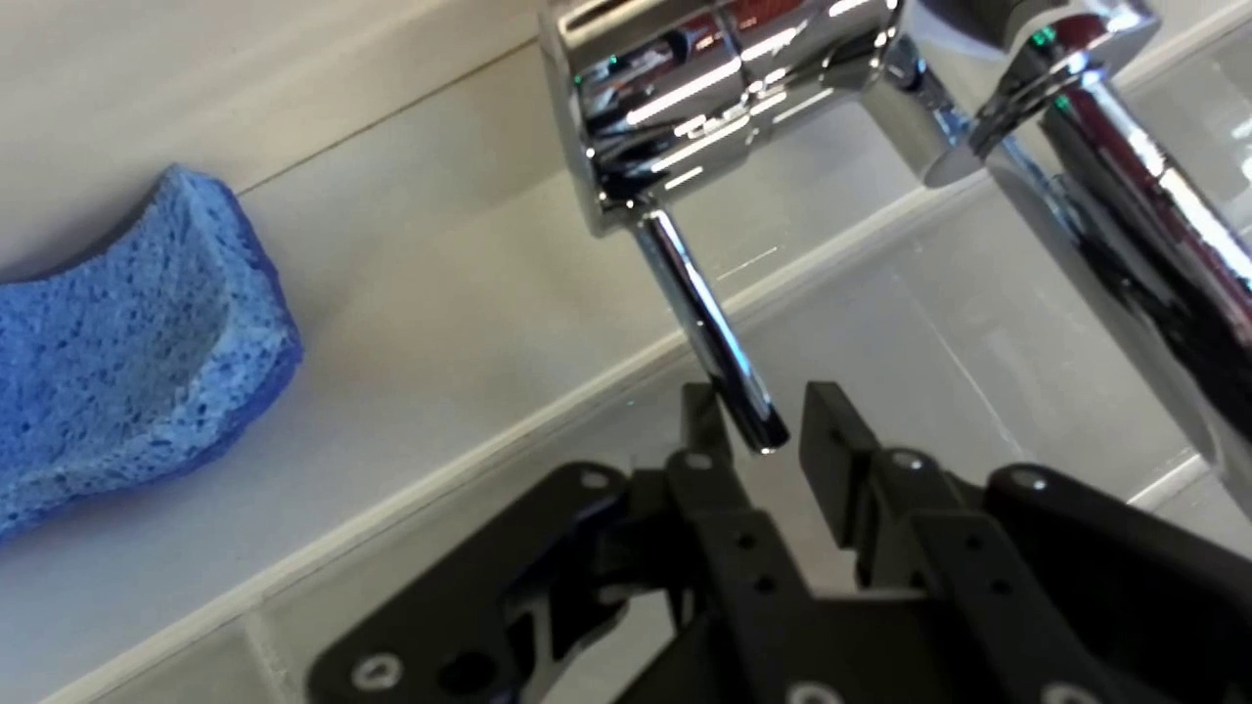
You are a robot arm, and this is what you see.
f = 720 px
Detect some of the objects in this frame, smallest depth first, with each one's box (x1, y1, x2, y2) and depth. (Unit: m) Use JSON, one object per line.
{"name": "chrome faucet", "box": [541, 0, 1252, 514], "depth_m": 0.139}
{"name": "blue sponge", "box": [0, 167, 302, 540], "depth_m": 0.168}

